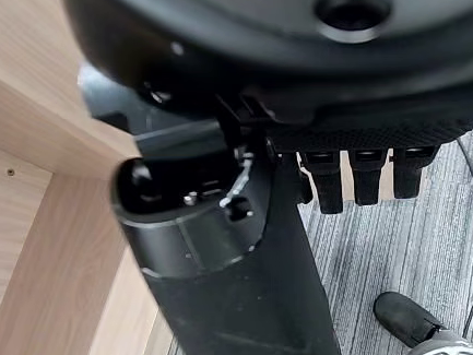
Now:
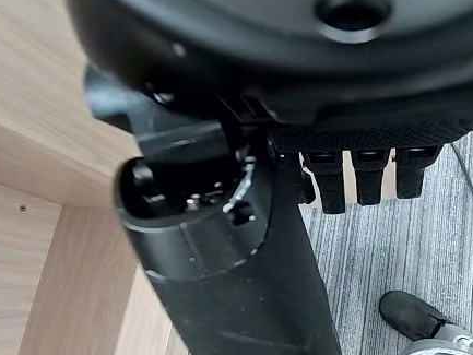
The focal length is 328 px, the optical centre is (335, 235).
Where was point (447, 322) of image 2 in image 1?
[441, 328]
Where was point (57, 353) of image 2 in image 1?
[35, 327]
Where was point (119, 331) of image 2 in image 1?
[103, 309]
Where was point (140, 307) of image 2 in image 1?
[127, 285]
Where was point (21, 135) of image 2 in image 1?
[22, 91]
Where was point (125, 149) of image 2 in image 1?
hidden
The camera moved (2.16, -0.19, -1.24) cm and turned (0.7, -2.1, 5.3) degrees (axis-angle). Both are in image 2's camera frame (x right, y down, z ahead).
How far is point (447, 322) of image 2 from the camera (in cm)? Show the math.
In image 1: (441, 328)
Lens distortion: small
Without the rotation = (441, 328) rotated by (-0.7, 2.1, -5.3) degrees = (463, 323)
Parallax in x = 463 − 447 = 16 px
Pixels from centre = 463 − 335 = 128 px
Depth = (focal length × move right − pixels from centre × move ahead) / parallax = (328 × 2.16 − 128 × (-1.24)) / 16 = (708.48 − (-158.72)) / 16 = 867.2 / 16 = 54.2 cm
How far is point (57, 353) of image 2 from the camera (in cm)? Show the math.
In image 1: (35, 327)
Lens distortion: small
Without the rotation = (35, 327) rotated by (-0.7, 2.1, -5.3) degrees = (65, 354)
Parallax in x = 65 − 57 = 8 px, too small to triangulate
Depth by eye ≈ 54.1 cm
